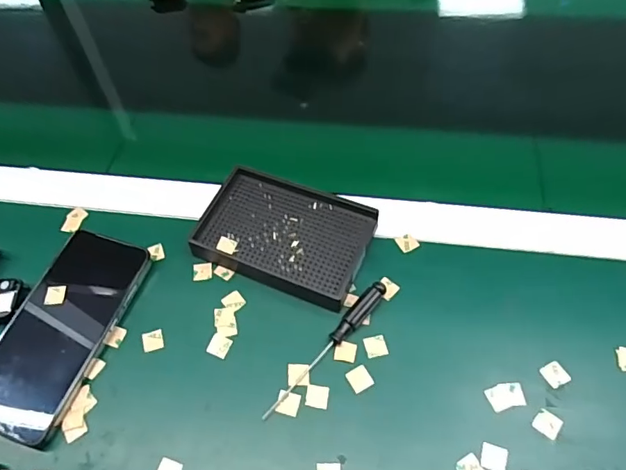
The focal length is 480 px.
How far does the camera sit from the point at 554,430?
332mm

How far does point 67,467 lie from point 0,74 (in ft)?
6.461

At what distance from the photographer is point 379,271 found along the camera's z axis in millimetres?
401

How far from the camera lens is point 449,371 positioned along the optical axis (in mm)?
355

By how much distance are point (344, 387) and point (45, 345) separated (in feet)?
0.749

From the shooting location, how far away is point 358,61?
3.833ft

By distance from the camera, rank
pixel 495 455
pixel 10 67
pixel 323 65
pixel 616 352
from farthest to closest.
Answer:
pixel 10 67 > pixel 323 65 > pixel 616 352 > pixel 495 455

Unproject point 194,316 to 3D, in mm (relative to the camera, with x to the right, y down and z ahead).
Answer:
(-94, 65, 380)

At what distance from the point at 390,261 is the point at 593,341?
0.157m

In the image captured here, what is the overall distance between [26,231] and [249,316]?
0.732ft

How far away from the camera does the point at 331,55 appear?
1.166 m

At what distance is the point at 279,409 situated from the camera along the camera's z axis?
0.342 metres

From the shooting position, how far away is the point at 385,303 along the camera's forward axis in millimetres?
386

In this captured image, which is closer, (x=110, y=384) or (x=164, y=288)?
(x=110, y=384)

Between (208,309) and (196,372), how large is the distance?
5.1 cm

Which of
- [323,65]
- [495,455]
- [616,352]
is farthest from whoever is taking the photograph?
[323,65]

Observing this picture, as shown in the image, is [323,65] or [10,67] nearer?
[323,65]

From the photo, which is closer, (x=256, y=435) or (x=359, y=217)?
(x=256, y=435)

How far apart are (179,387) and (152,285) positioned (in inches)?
3.64

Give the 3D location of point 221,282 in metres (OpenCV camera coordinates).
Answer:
(-0.077, 0.040, 0.398)

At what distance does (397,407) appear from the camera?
34.2 centimetres

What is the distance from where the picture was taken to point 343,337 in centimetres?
36.3

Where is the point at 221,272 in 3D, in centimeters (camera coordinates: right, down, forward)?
(-7.7, 3.2, 40.2)
